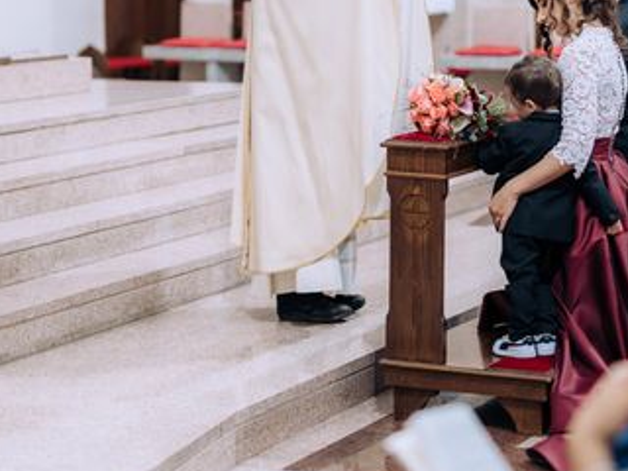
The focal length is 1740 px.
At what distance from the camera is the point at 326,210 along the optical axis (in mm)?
5841

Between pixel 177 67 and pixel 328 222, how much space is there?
243 inches

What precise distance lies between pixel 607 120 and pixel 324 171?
45.8 inches

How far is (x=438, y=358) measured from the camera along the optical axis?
5.32m

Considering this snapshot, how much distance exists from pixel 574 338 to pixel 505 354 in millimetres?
255

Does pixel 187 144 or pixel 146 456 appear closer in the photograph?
pixel 146 456

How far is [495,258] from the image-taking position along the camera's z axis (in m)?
7.26

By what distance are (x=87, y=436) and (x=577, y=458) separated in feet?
8.90

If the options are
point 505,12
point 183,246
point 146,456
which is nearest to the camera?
point 146,456

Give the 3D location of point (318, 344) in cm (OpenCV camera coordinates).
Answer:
(2, 35, 569)

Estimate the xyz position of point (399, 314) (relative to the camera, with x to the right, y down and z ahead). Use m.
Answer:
(0.26, 0.24, 5.35)

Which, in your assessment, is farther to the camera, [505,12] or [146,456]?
[505,12]

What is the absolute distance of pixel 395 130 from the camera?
578 centimetres

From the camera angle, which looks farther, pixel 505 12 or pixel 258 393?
pixel 505 12

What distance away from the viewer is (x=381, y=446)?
514 cm

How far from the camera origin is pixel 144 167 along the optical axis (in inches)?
288

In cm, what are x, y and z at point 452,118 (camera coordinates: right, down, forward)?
(42, -35, 520)

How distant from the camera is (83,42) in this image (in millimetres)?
11873

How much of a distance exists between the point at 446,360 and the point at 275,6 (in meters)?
1.39

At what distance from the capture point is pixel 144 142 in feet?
25.7

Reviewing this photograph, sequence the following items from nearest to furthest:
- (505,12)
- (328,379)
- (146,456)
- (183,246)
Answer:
1. (146,456)
2. (328,379)
3. (183,246)
4. (505,12)

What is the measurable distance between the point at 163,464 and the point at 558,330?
4.58ft

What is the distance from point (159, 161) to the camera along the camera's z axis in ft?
24.4
